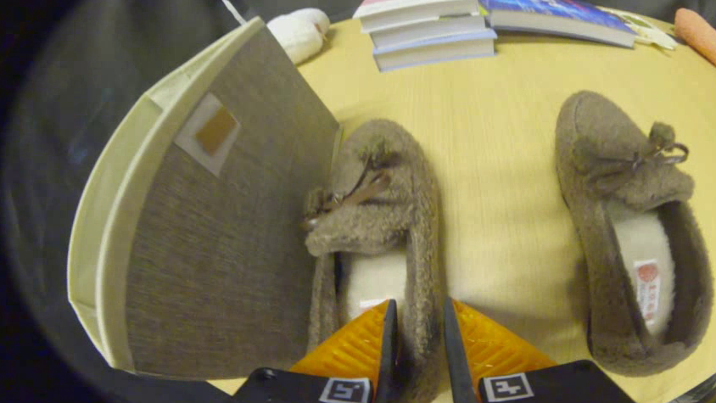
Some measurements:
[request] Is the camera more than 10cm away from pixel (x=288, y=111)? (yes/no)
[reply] yes
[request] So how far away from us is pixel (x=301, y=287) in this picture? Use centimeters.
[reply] 18.7cm
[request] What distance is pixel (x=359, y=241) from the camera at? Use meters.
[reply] 0.163m
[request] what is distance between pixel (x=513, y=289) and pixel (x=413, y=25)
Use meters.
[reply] 0.340m
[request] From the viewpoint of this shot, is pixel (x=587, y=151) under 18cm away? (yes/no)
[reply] yes
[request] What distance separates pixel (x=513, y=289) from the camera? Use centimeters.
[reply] 15.1cm
